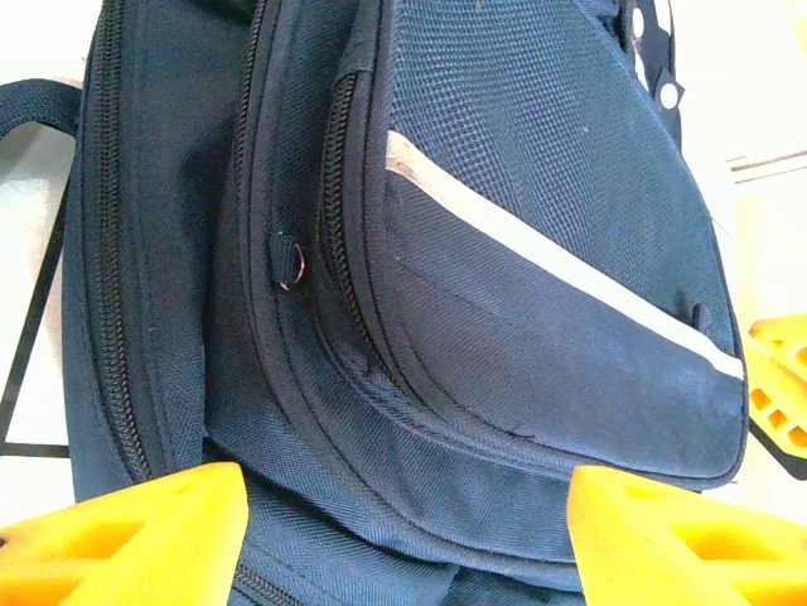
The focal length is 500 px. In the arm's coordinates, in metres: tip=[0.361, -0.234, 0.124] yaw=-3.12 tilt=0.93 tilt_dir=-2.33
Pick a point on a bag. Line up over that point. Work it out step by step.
Bag: at (394, 258)
Spot straight below the gripper: (296, 461)
Error right in the image ≈ 0.007 m
Error up in the image ≈ 0.048 m
Image right, in the arm's axes = (cos(yaw), sin(yaw)) = (cos(-3.12), sin(-3.12)) = (-1.000, -0.022)
Image up, in the arm's axes = (-sin(yaw), cos(yaw)) = (0.022, -1.000)
Move = error right × image right + error up × image up = 0.007 × (-1.000, -0.022) + 0.048 × (0.022, -1.000) = (-0.006, -0.048) m
New position = tip + move = (0.361, -0.234) + (-0.006, -0.048) = (0.355, -0.282) m
Length of the move = √((-0.006)² + (-0.048)²) = 0.048 m
Already lined up (within 0.02 m)? 0.048 ≥ 0.02, so no
